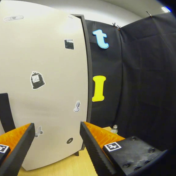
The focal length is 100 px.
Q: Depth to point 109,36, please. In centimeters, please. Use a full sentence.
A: The depth of point 109,36 is 80.6 cm.
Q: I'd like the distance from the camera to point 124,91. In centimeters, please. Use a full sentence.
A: The scene depth at point 124,91 is 90.2 cm.
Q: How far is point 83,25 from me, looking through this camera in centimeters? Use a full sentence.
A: Along the camera's viewing axis, point 83,25 is 29.8 cm out.
